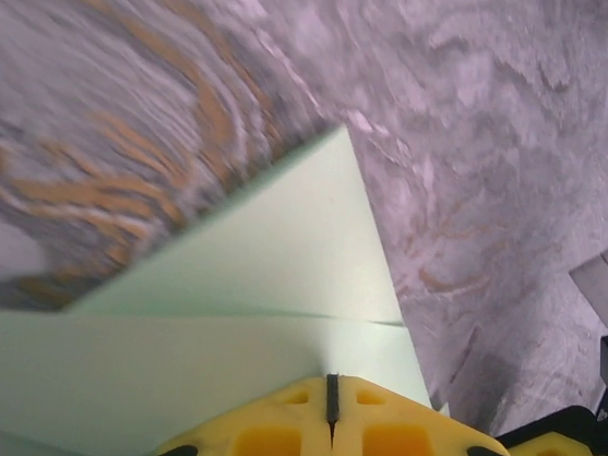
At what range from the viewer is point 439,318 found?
132mm

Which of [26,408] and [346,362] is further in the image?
[346,362]

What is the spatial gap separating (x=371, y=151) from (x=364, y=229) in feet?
0.06

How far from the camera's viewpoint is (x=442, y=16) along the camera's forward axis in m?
0.11

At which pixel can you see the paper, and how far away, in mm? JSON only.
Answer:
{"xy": [245, 253], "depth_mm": 75}

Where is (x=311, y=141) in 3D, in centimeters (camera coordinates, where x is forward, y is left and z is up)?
(8.5, -0.2, 1.7)

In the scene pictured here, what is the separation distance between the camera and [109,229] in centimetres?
6.1

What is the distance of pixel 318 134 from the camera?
0.284 ft

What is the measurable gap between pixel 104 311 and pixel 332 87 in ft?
0.19

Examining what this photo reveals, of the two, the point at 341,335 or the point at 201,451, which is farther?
the point at 341,335

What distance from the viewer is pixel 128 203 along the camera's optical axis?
62mm

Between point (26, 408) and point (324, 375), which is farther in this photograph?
point (324, 375)

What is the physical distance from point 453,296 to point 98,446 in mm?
108

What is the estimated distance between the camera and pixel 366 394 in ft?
0.26

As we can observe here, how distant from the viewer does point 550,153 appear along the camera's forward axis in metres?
0.18

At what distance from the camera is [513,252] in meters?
0.17

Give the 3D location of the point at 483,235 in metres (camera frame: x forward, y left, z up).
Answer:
(0.146, -0.062, -0.002)
